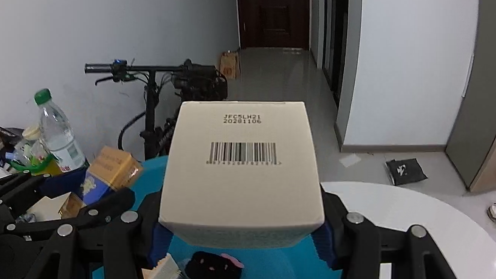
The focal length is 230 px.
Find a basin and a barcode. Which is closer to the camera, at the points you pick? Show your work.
Basin: pixel (285, 275), depth ≈ 23.3 cm
Barcode: pixel (242, 161), depth ≈ 8.6 cm
Compare the depths: 8.6 < 23.3
Closer: barcode
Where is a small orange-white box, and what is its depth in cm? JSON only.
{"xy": [163, 275], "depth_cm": 20.5}
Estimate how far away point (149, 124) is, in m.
0.835
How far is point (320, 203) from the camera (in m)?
0.074
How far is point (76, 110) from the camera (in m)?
0.811
